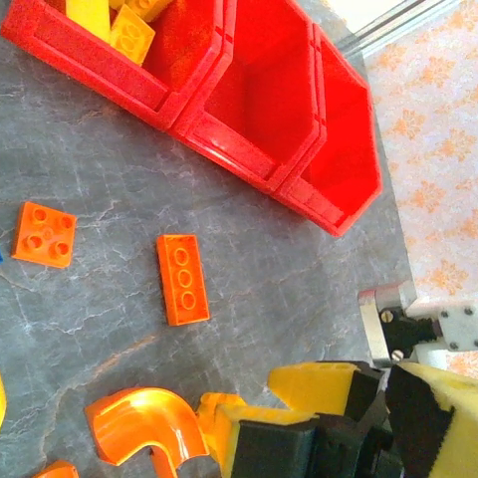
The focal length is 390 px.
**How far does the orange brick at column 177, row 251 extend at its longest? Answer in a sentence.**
The object referred to as the orange brick at column 177, row 251 is roughly 6.4 centimetres long.

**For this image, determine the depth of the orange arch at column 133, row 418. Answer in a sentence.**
The camera is separated from the orange arch at column 133, row 418 by 23.4 centimetres.

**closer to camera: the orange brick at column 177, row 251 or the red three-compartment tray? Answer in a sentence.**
Between the orange brick at column 177, row 251 and the red three-compartment tray, the one that comes first in depth is the orange brick.

